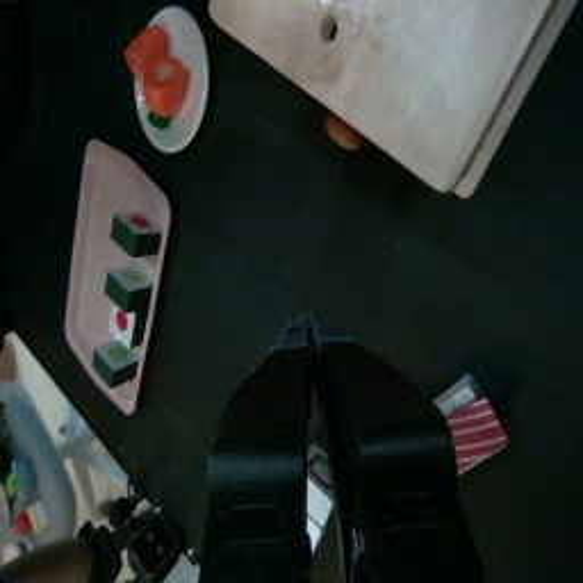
- Which is further off, the point at [17, 137] or the drawer at [411, 69]?
= point at [17, 137]
- Is the point at [488, 231] or the point at [365, 458] the nearer one?
= point at [365, 458]
- Is the point at [518, 158] more remote from the camera than the point at [158, 224]? Answer yes or no.
= no
